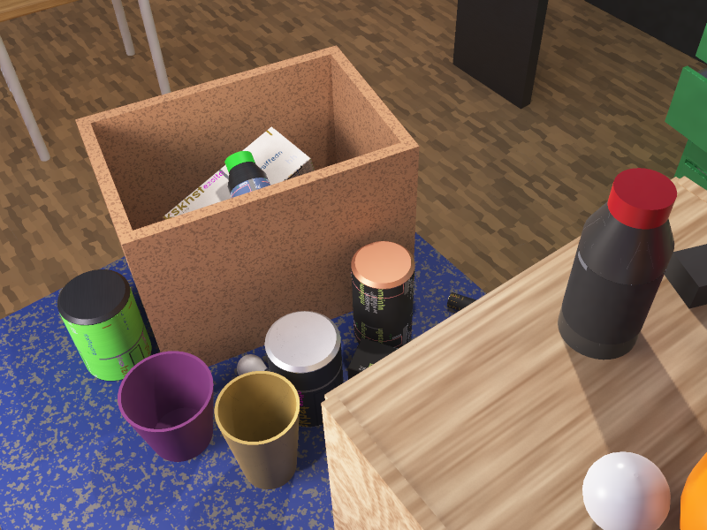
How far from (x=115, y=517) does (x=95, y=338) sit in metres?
0.177

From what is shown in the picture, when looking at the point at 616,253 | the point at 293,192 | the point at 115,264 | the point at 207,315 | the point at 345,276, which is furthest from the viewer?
the point at 115,264

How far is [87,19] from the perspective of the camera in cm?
270.6

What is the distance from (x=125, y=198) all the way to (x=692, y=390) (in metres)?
0.664

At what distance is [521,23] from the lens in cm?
213.6

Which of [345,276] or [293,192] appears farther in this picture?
[345,276]

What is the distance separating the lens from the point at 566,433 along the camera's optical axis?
0.419 metres

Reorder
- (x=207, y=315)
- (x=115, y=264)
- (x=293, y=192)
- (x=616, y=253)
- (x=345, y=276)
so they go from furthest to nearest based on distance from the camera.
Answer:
(x=115, y=264)
(x=345, y=276)
(x=207, y=315)
(x=293, y=192)
(x=616, y=253)

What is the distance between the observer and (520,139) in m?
2.224

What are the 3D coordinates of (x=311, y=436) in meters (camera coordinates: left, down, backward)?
(0.044, 0.178, -0.812)

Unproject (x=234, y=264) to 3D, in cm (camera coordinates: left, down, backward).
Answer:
(11.8, 0.0, -77.8)

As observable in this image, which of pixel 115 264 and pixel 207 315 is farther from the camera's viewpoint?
pixel 115 264

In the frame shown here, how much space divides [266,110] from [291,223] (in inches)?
7.56

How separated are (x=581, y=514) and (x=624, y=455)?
0.135 ft

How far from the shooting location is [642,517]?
0.355 metres

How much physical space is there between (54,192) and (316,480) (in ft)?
5.280

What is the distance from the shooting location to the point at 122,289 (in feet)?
2.648

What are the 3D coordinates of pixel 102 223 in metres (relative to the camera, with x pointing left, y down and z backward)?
(0.656, -0.110, -2.043)

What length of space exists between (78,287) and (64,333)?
124 mm

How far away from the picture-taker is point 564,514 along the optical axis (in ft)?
1.278

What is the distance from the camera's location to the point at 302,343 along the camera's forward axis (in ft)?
2.480

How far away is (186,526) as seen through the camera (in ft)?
2.466

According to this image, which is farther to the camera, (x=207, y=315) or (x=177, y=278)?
(x=207, y=315)
